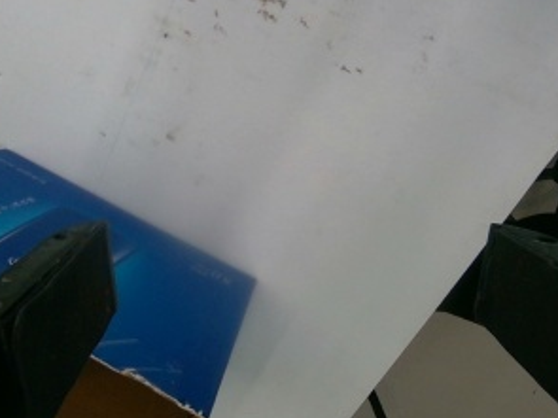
please estimate depth for the point at column 460, row 362
In cm, please. Tell me briefly.
About 108.8 cm.
I need to know which is nearer the camera, the point at column 231, row 320 or the point at column 207, row 167. Answer in a sentence.
The closer one is the point at column 231, row 320.
Is the point at column 118, row 40 farther from the camera than the point at column 373, row 345, or is it the other way around? Answer in a sentence.
The point at column 373, row 345 lies farther out.
What's the z-distance of the point at column 80, row 190 from the camera? In cm, please. Tell me briefly.
Depth: 33.4 cm.
I want to know how far the point at column 12, row 294 is from the camera. In cm, please. Tell me briefly.
About 6.3 cm from the camera.
